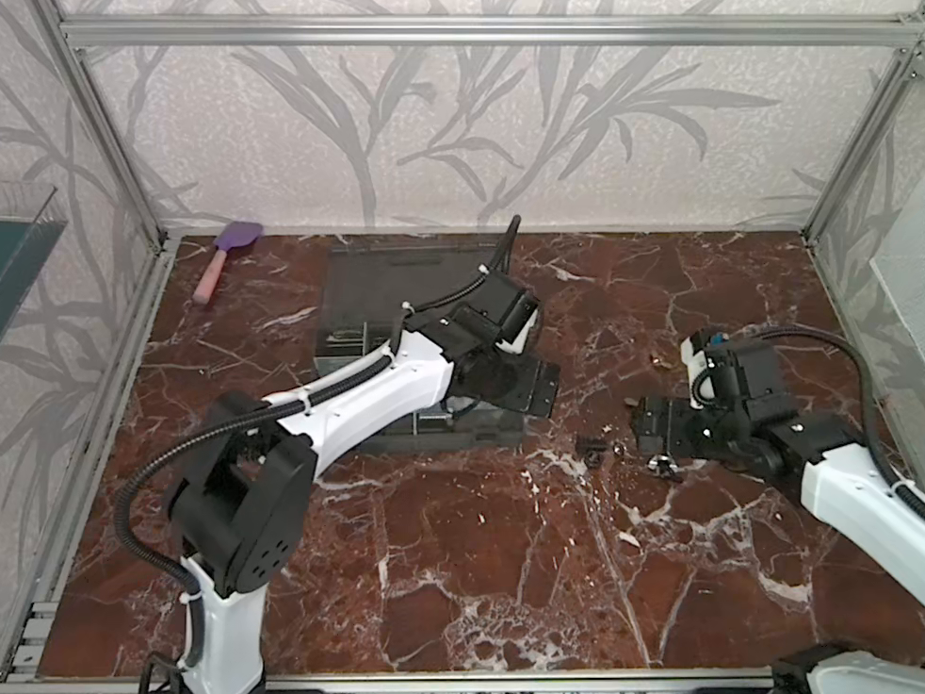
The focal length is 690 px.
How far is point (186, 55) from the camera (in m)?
1.014
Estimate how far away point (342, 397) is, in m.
0.554
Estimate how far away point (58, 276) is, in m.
1.003
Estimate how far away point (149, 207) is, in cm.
121.1
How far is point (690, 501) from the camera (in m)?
0.929
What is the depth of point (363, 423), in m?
0.565
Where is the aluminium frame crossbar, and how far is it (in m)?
(849, 32), 0.965 m
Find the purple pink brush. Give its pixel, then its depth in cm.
(239, 232), 125.5 cm
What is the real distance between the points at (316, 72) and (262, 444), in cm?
67.3
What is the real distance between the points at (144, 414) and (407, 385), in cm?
59.2
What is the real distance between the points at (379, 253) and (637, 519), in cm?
60.4
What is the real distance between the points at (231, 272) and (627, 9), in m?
0.753
